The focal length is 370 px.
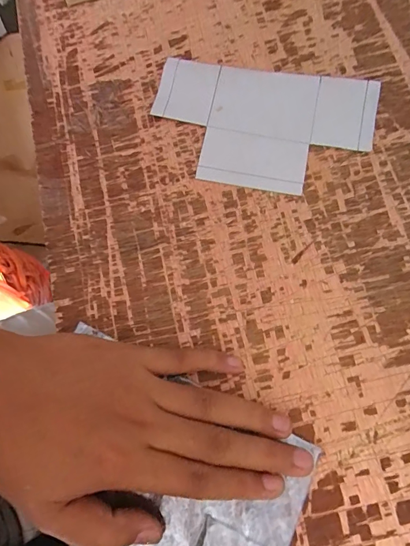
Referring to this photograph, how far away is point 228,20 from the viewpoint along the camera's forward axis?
0.322 meters

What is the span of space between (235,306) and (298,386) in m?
0.064

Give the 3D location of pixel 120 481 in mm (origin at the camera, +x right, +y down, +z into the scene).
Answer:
(-44, 108, 191)

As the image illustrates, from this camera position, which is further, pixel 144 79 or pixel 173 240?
pixel 144 79

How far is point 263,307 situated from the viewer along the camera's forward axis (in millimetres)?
248

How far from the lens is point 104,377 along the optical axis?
0.683ft

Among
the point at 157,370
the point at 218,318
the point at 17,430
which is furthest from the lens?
the point at 218,318

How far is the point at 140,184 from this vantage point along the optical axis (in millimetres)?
279

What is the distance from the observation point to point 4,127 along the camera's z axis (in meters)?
1.154

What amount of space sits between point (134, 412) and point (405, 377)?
168mm

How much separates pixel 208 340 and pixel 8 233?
45.23 inches

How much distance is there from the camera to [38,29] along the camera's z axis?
0.326m

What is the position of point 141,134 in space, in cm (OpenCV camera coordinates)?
(-5.0, -11.0, 29.1)

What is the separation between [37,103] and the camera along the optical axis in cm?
30.5

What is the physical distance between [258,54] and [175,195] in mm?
148

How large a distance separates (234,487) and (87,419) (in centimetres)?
8.8

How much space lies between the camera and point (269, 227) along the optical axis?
265 mm

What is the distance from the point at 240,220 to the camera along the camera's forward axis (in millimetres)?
268

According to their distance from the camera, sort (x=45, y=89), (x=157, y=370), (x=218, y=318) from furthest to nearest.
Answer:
(x=45, y=89) > (x=218, y=318) > (x=157, y=370)

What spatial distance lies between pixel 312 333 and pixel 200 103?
0.647ft

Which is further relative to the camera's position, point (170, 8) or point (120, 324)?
point (170, 8)

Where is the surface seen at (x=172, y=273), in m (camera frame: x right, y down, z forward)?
(-0.023, 0.000, 0.258)

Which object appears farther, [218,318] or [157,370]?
[218,318]
